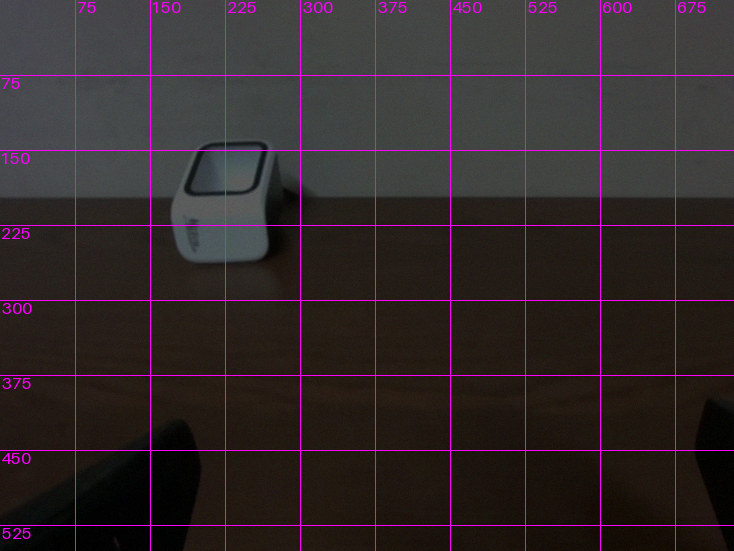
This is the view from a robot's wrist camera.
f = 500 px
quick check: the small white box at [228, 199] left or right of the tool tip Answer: left
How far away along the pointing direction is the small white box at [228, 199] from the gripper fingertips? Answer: about 14.4 inches
